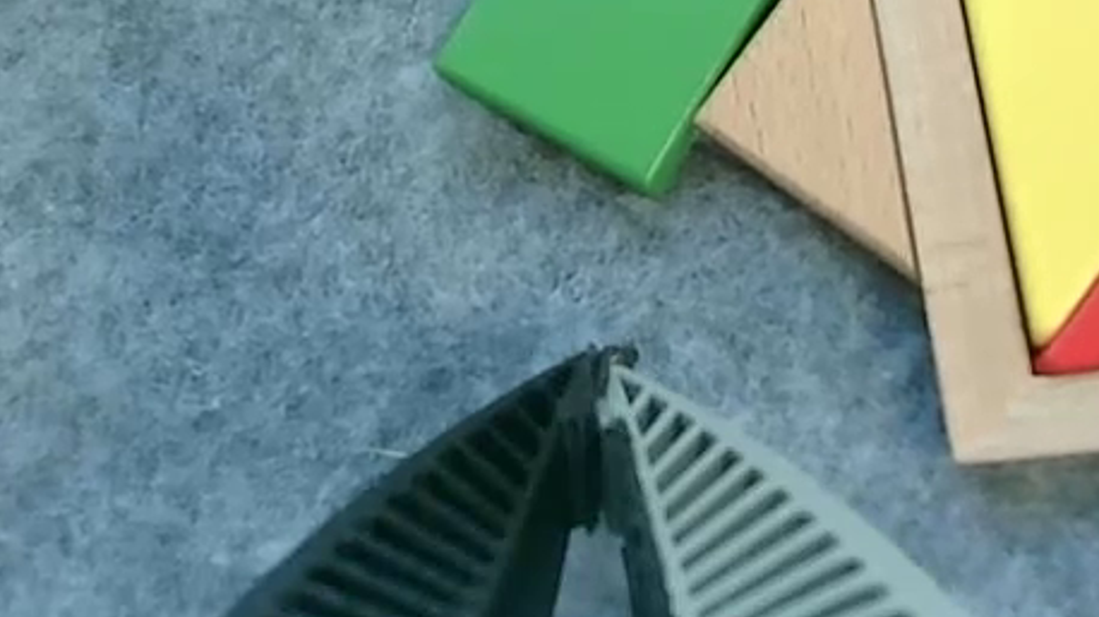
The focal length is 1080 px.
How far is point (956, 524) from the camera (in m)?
0.13
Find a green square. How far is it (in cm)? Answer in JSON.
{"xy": [620, 3], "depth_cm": 14.5}
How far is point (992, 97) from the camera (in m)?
0.13
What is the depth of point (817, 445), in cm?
14.0
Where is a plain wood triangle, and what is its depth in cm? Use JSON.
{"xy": [802, 106], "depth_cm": 13.8}
